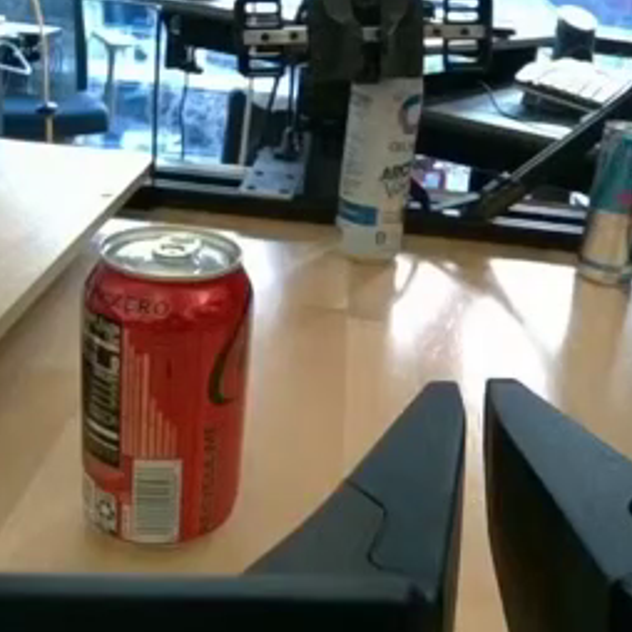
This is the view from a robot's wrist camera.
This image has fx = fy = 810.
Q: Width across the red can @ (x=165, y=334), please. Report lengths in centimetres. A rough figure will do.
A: 6 cm, roughly.
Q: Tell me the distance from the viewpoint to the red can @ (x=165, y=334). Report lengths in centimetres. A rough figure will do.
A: Its depth is about 29 cm.
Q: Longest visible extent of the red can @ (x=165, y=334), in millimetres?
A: About 128 mm, I think.
